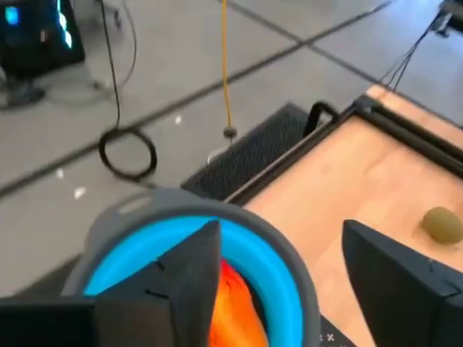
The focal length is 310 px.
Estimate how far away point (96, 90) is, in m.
2.063
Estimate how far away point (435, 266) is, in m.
0.071
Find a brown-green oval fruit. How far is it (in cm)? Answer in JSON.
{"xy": [443, 226], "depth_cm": 55.8}
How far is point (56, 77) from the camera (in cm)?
210.0
